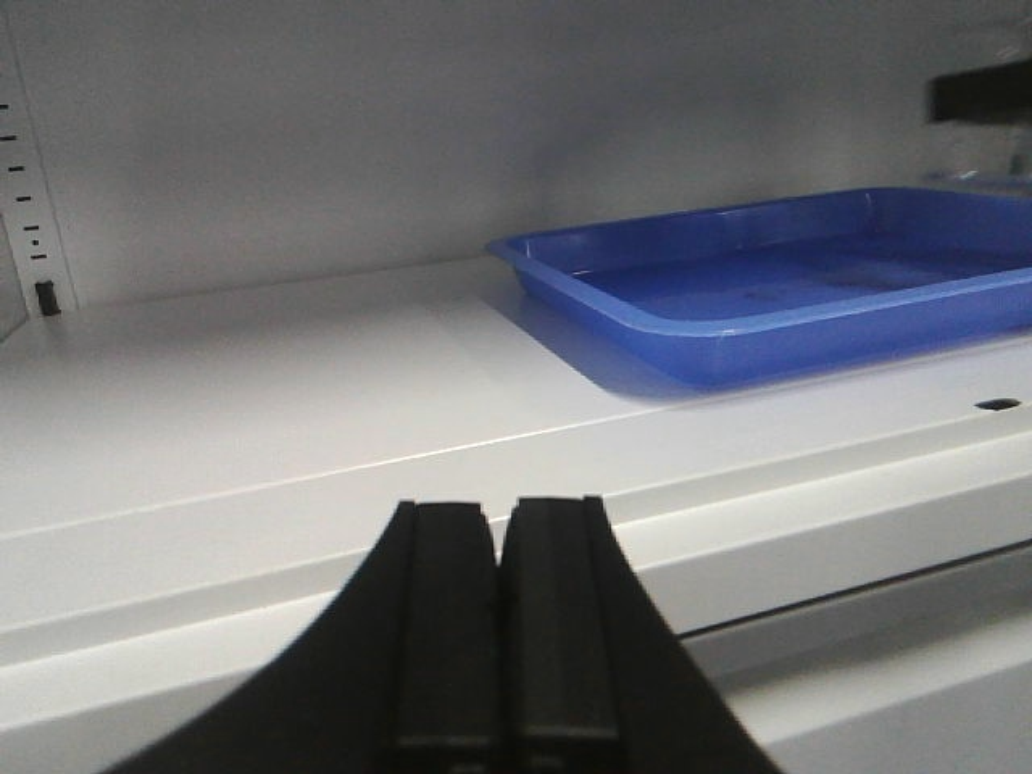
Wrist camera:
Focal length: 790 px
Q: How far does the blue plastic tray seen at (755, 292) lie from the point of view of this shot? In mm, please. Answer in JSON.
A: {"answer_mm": 455}
